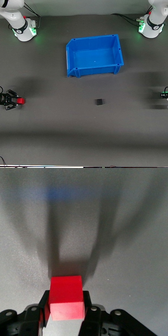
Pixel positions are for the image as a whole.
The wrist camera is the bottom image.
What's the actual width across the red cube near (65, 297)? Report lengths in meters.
Probably around 0.034 meters.

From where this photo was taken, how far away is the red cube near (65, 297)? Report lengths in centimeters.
Somewhere near 13.4 centimeters.

